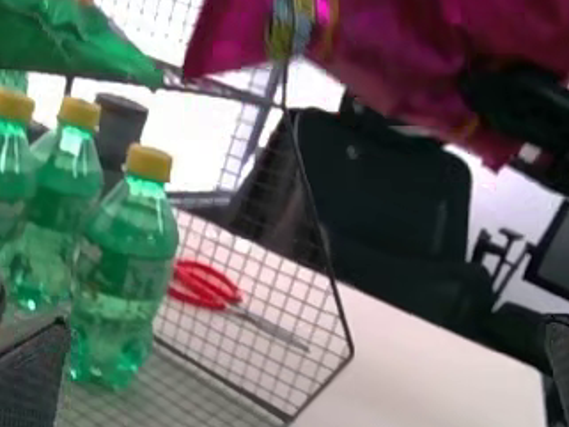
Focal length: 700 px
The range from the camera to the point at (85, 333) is 16.9 inches.
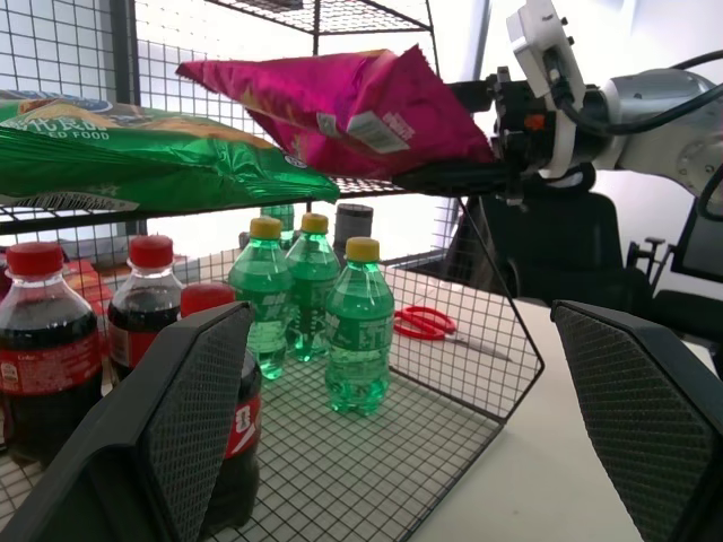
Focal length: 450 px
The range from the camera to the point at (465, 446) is 14.9 inches.
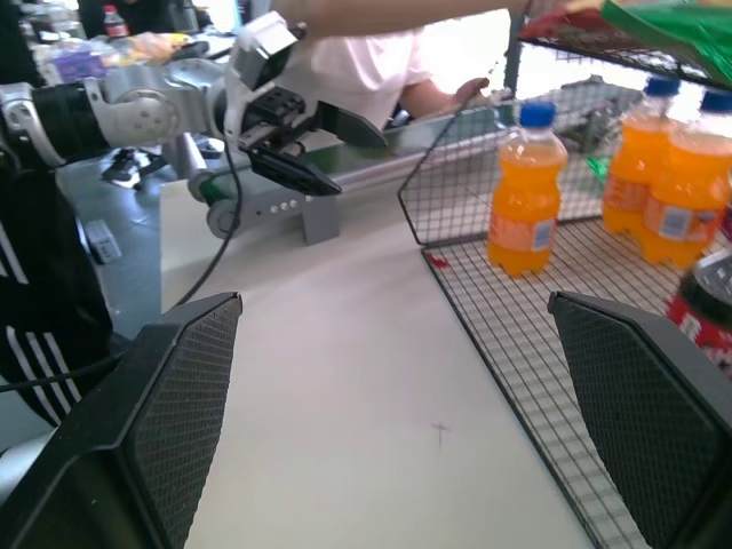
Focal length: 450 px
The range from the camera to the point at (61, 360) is 41.1 inches.
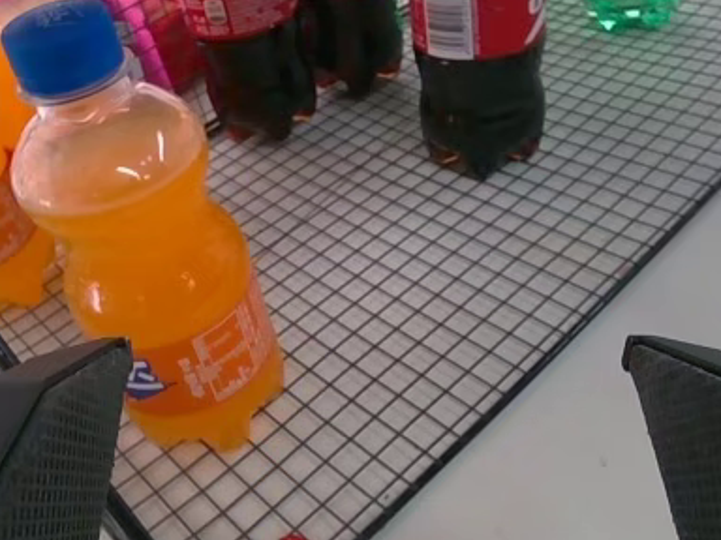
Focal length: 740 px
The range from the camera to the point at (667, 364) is 3.8 inches.
